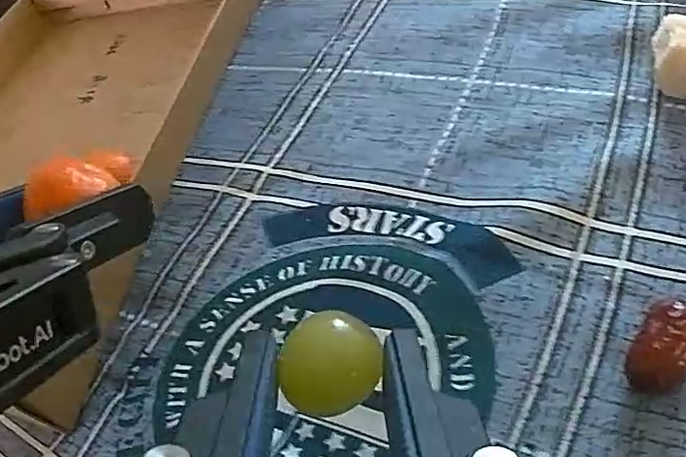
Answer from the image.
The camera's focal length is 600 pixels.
how wide the green grape seen at (329,359) is, in millimetres? -> about 23 millimetres
Camera distance of the green grape seen at (329,359), in millimetres? -> about 114 millimetres
Based on this photo, what's the distance between the red date seen at (663,347) and the green grape seen at (329,359), in millimetres? -> about 100 millimetres
